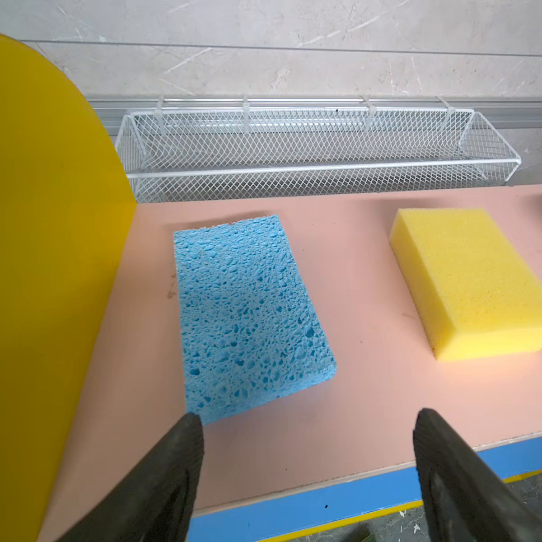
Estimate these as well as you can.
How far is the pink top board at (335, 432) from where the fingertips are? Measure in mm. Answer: 62
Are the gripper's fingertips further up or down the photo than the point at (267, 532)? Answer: up
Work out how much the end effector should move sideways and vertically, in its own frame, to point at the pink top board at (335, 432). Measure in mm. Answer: right 13, then down 50
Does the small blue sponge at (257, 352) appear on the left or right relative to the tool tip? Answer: left
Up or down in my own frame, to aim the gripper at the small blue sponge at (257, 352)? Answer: down
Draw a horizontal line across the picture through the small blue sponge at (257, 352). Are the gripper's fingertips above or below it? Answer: below
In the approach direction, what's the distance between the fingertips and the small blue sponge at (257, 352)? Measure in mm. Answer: 58
